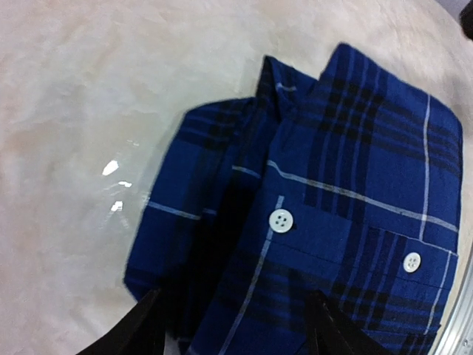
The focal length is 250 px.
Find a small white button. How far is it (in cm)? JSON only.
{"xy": [281, 221], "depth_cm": 13.3}
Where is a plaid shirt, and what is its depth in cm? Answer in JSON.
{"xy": [353, 151], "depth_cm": 14.3}
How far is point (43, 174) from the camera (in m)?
0.151
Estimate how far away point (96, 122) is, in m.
0.163
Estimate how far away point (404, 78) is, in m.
0.229
